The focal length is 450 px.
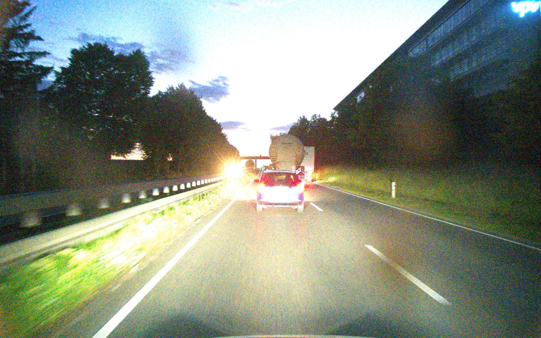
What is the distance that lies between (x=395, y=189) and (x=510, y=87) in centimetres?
901

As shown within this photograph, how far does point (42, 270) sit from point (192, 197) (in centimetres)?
906

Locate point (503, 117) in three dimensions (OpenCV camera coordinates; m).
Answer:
(13.06, -2.66, 26.05)

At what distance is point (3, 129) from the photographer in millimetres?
27590

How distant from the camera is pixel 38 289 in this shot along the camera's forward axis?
425 centimetres

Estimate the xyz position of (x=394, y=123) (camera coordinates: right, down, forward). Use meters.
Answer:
(12.84, -4.42, 48.86)

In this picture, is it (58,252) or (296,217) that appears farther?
(296,217)

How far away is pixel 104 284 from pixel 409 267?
451cm

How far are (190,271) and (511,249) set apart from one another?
636 centimetres

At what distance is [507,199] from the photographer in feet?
52.9

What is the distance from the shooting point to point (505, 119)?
88.3 ft

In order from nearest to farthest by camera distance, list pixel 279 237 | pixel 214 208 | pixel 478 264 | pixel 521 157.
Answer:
pixel 478 264 < pixel 279 237 < pixel 214 208 < pixel 521 157

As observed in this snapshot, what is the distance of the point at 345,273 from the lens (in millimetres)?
6805

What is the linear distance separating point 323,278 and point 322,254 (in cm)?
188

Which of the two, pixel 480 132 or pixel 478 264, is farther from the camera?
pixel 480 132

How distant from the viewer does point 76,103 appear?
44392mm

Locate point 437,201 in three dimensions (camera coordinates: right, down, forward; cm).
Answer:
(739, 154, 2070)

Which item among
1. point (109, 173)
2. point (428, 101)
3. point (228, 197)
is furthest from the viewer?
point (109, 173)

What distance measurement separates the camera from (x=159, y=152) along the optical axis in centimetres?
6785

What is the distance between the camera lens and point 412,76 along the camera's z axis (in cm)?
5039

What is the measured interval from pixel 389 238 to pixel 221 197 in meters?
11.2

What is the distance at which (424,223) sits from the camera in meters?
13.3
